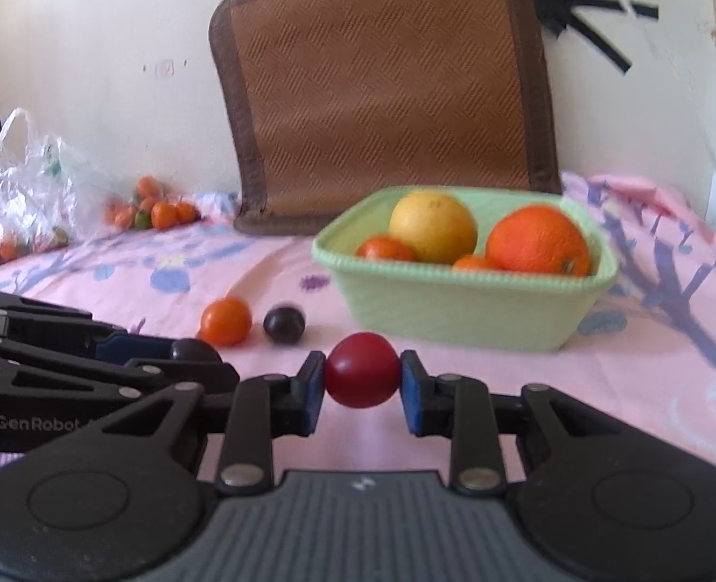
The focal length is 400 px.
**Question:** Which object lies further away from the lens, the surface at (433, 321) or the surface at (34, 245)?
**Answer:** The surface at (34, 245) is more distant.

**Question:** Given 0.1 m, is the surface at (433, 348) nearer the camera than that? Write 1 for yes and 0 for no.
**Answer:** 0

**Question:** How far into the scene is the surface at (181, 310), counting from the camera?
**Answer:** Roughly 0.279 m.

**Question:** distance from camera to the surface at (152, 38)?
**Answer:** I'd estimate 0.435 m.

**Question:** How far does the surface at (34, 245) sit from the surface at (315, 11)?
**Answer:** Around 0.486 m, point to point.

